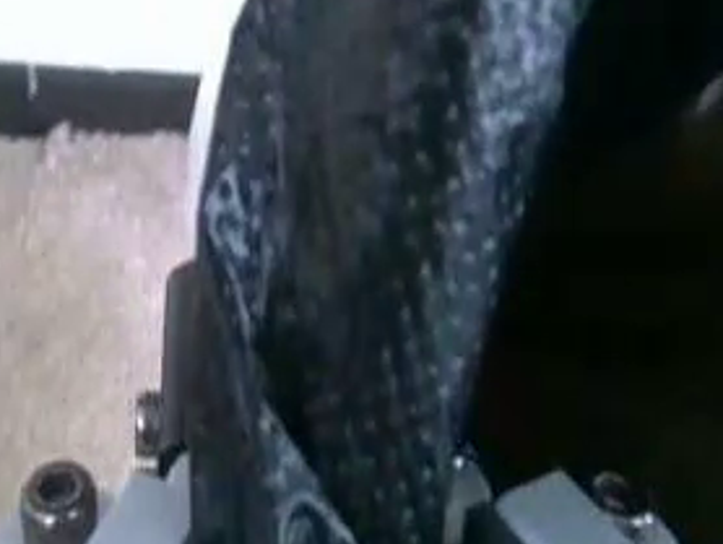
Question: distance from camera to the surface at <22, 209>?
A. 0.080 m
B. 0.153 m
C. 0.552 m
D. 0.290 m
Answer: C

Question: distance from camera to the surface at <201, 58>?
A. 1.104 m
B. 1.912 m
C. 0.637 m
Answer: C

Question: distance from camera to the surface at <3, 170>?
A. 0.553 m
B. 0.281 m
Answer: A

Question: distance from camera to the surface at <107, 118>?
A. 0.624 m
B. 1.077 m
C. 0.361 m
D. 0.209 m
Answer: A

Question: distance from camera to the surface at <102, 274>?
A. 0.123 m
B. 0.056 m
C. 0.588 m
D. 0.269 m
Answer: C

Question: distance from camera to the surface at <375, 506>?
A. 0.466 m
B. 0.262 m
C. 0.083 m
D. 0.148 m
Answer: C

